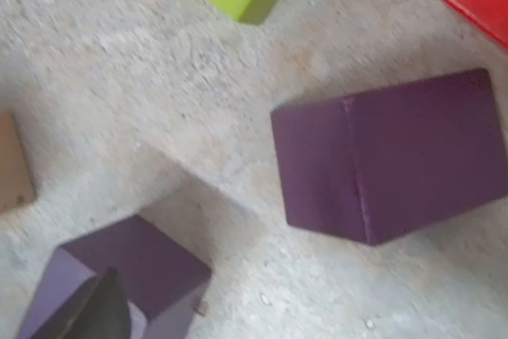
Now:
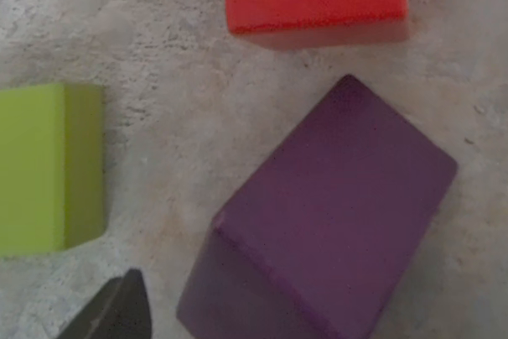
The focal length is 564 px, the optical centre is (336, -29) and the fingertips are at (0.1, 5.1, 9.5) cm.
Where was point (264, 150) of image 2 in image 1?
[395, 70]
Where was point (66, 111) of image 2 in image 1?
out of view
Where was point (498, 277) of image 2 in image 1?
[483, 276]
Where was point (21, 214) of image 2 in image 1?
out of view
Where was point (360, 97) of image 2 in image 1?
[482, 91]
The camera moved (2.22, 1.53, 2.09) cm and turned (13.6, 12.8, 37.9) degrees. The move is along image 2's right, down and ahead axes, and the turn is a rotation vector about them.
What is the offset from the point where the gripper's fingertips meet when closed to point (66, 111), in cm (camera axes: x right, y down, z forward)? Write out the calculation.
Same point in image 1: out of view, so can't triangulate
Depth by eye ≈ 11.3 cm
Right of the camera ≈ -5.4 cm
Down from the camera ≈ 2.6 cm
From the fingertips = (right, down, depth) − fingertips = (-5.4, 2.6, 11.3) − (0.1, 5.1, 9.5) = (-5.5, -2.5, 1.8) cm
Between the fingers? no
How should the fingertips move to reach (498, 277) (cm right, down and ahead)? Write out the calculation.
Same point in image 1: (483, 276)
Lens distortion: small, but non-square pixels can throw off triangulation
Depth by eye ≈ 10.8 cm
Right of the camera ≈ 3.1 cm
Down from the camera ≈ 5.4 cm
From the fingertips = (right, down, depth) − fingertips = (3.1, 5.4, 10.8) − (0.1, 5.1, 9.5) = (3.0, 0.3, 1.3) cm
Between the fingers? maybe
